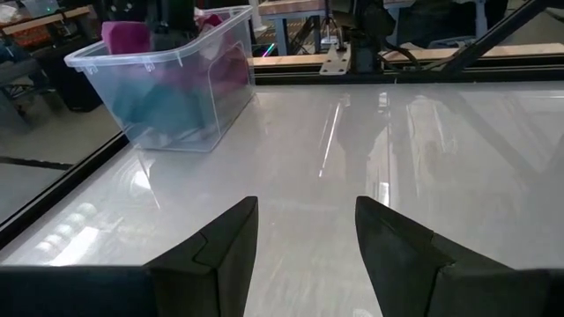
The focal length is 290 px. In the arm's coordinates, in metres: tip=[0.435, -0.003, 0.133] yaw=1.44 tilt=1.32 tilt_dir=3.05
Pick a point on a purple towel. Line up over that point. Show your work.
Purple towel: pixel (126, 35)
Going straight down, the gripper lands: below the image
Gap right in the image ~ -0.219 m
Gap up in the image ~ 0.324 m
Image right, in the arm's axes = (cos(yaw), sin(yaw)) = (cos(1.44), sin(1.44)) = (0.130, 0.991)
Image up, in the arm's axes = (-sin(yaw), cos(yaw)) = (-0.991, 0.130)
Move = gap right * image right + gap up * image up = -0.219 * (0.130, 0.991) + 0.324 * (-0.991, 0.130) = (-0.350, -0.175) m
Target = tip + move = (0.435, -0.003) + (-0.350, -0.175) = (0.085, -0.178) m
Length of the move = sqrt((-0.350)**2 + (-0.175)**2) = 0.391 m
Lined up before moving (within 0.02 m)? 0.391 >= 0.02, so no
